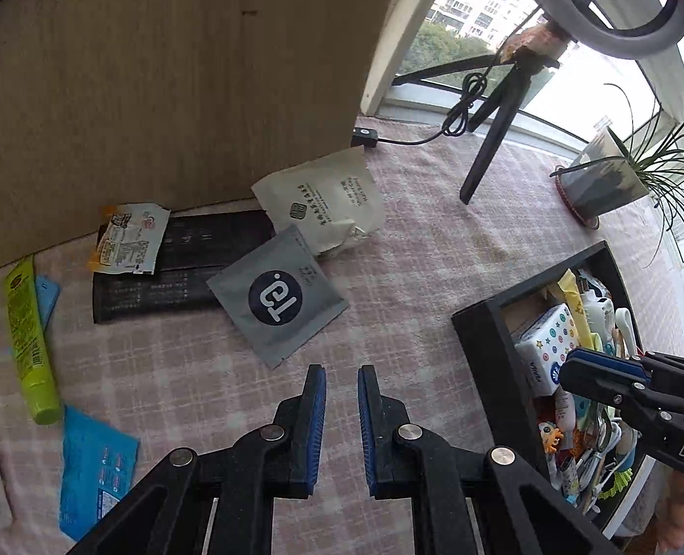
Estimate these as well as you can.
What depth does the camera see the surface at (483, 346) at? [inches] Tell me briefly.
Somewhere near 9 inches.

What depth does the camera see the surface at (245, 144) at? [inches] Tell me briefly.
Somewhere near 7 inches.

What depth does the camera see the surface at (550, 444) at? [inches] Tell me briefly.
Somewhere near 7 inches.

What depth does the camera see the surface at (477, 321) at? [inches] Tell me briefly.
Somewhere near 9 inches.

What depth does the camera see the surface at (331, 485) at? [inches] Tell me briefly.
Somewhere near 7 inches.

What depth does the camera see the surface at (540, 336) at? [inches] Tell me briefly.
Somewhere near 8 inches.

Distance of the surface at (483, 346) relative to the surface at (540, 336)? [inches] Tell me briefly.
About 2 inches, straight-line.

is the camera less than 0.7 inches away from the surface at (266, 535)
no

